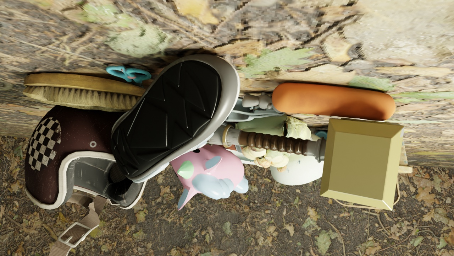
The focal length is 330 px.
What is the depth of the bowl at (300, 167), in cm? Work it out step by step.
Opposite edges: (269, 167), (322, 174)
True size across the view ≈ 12.7 cm
Apparent size = √((322 - 269)² + (174 - 167)²) = 53 px
Distance = focal length · true size / apparent size = 330 · 12.7 / 53 = 79.1 cm
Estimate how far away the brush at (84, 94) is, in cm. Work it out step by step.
Opposite edges: (23, 84), (139, 98)
True size across the view ≈ 16.9 cm
Apparent size = √((139 - 23)² + (98 - 84)²) = 117 px
Distance = focal length · true size / apparent size = 330 · 16.9 / 117 = 47.7 cm
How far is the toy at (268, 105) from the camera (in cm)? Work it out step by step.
Opposite edges: (241, 104), (299, 113)
True size across the view ≈ 8.6 cm
Apparent size = √((299 - 241)² + (113 - 104)²) = 59 px
Distance = focal length · true size / apparent size = 330 · 8.6 / 59 = 48.1 cm
